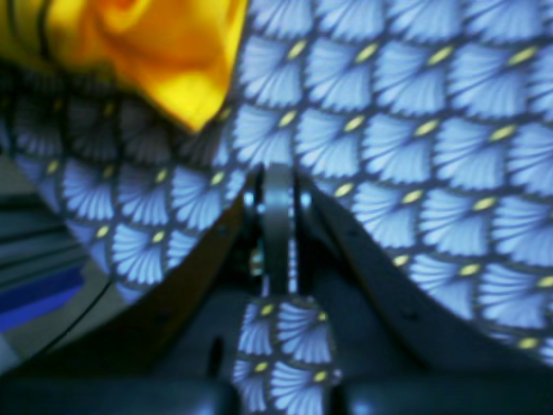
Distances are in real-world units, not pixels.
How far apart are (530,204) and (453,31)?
0.073 metres

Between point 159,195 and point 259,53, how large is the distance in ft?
0.250

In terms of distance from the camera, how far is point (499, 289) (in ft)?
0.409

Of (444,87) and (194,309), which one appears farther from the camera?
(444,87)

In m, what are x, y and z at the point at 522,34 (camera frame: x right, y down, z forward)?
(0.091, -0.064, 0.112)

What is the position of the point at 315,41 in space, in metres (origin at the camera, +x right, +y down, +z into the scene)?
(0.016, -0.067, 0.127)

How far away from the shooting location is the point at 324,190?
0.133 meters

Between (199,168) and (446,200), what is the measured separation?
0.105 meters

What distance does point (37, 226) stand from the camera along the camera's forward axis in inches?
10.67

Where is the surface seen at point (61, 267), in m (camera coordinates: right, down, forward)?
(-0.210, 0.059, 0.315)

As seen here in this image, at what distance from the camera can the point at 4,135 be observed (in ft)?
0.515

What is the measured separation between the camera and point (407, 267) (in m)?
0.130

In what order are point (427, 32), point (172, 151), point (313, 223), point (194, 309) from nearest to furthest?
point (194, 309) → point (313, 223) → point (427, 32) → point (172, 151)

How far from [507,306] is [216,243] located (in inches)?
4.84

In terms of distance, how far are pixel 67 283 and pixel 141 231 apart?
23.2 centimetres

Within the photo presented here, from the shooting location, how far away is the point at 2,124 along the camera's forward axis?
0.514ft

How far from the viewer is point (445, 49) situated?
0.118m

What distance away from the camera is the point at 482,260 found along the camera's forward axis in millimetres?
125

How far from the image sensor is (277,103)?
0.436ft

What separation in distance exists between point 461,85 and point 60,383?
0.469 ft

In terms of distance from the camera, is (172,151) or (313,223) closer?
(313,223)

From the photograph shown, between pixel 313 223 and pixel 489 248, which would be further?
pixel 489 248

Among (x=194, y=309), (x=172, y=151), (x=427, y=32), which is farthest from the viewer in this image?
(x=172, y=151)
